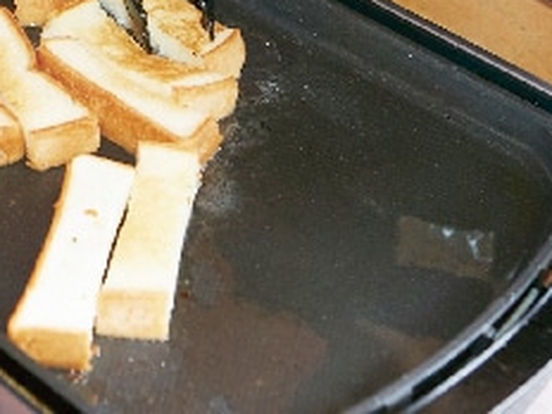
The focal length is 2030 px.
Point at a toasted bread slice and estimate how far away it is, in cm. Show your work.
Location: (72, 265)
Opposite edges: (44, 362), (103, 158)
Apparent size = √((103 - 44)² + (362 - 158)²) = 212 px
Actual size ≈ 11.1 cm
Depth = focal length · actual size / apparent size = 2030 · 11.1 / 212 = 106.3 cm
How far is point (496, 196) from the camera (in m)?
1.113
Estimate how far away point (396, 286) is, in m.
1.068
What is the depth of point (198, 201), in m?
1.112
